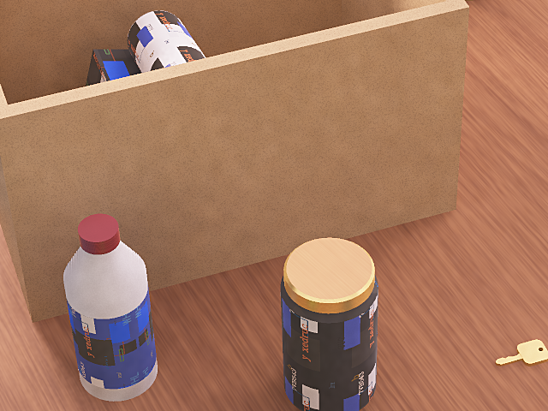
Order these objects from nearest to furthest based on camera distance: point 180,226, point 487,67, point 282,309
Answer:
point 282,309 → point 180,226 → point 487,67

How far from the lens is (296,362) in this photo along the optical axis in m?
1.242

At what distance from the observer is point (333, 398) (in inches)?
49.39

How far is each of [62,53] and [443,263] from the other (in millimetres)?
398

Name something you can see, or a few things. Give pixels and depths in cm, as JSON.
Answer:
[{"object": "key", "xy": [527, 354], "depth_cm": 131.5}, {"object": "jar", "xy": [330, 325], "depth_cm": 119.8}]

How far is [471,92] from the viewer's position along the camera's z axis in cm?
155.7

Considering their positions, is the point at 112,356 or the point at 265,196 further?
the point at 265,196

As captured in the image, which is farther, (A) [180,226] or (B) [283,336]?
(A) [180,226]

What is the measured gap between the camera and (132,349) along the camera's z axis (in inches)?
49.71

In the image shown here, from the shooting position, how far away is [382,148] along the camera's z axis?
53.65 inches

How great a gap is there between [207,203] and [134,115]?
122 millimetres

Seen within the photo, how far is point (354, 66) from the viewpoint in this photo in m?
1.292

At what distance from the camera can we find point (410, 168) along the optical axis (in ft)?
4.559

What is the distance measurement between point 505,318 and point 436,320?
5.7 centimetres

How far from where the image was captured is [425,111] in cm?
135.1

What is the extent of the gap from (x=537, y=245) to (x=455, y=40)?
20.9 centimetres

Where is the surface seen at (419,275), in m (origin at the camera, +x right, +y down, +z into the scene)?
(0.123, 0.059, 1.387)

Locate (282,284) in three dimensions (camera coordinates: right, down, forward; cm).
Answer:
(0.6, 5.9, 122.3)
